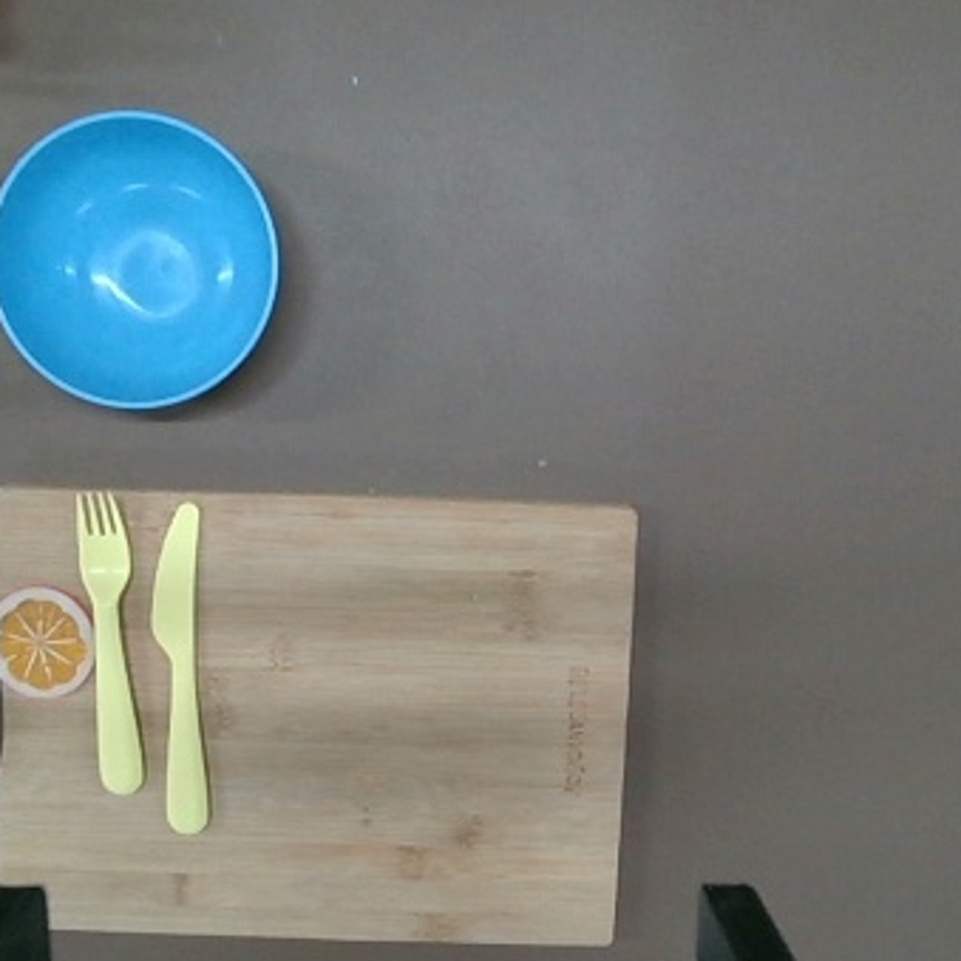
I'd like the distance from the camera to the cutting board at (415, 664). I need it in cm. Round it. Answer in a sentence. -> Seen from the camera, the cutting board at (415, 664) lies at a depth of 57 centimeters.
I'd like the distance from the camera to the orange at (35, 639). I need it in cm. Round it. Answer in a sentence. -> Seen from the camera, the orange at (35, 639) lies at a depth of 56 centimeters.
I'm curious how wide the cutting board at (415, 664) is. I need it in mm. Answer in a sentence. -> The physical width of the cutting board at (415, 664) comes out to 323 millimeters.
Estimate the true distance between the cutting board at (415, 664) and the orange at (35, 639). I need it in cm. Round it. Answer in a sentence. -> The actual distance between the cutting board at (415, 664) and the orange at (35, 639) is close to 20 centimeters.
